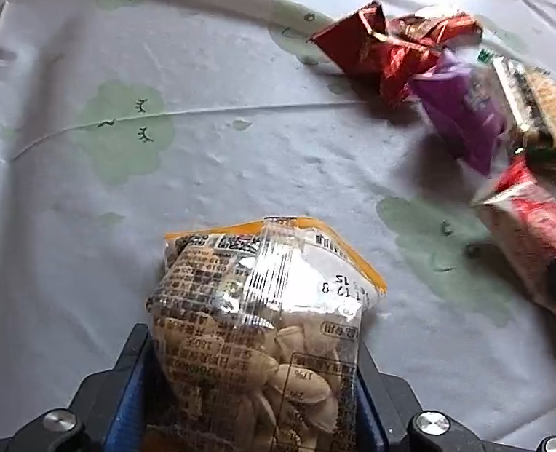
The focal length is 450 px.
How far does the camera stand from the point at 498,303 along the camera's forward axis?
0.508 feet

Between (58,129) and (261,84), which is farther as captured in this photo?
(261,84)

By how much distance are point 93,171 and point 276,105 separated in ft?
0.30

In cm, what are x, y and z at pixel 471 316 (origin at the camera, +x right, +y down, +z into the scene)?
(7.1, 3.3, 15.0)

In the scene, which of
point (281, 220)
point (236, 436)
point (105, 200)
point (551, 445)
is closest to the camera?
point (551, 445)

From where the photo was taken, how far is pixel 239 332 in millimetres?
94

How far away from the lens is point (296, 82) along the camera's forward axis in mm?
227

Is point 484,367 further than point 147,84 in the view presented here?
No

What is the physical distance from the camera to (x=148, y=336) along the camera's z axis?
10.4 cm

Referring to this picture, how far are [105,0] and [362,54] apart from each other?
18.3 cm

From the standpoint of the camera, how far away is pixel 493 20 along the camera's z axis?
33.8cm

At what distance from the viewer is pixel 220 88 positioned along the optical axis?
21.5cm

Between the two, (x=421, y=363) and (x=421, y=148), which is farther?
(x=421, y=148)

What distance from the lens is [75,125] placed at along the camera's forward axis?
18.7 centimetres

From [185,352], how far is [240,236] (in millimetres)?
37

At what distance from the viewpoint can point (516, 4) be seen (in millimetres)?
378

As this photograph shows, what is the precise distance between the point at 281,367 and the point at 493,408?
0.281 feet

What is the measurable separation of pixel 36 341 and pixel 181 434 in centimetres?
6.6

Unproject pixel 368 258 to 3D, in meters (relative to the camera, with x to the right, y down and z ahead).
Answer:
(0.033, 0.012, 0.161)

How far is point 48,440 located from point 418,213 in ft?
0.51

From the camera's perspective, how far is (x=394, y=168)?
0.19m

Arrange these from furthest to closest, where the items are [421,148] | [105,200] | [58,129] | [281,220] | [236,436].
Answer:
[421,148] > [58,129] > [105,200] > [281,220] > [236,436]

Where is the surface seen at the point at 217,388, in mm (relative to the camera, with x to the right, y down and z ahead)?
(-12, 34, 90)
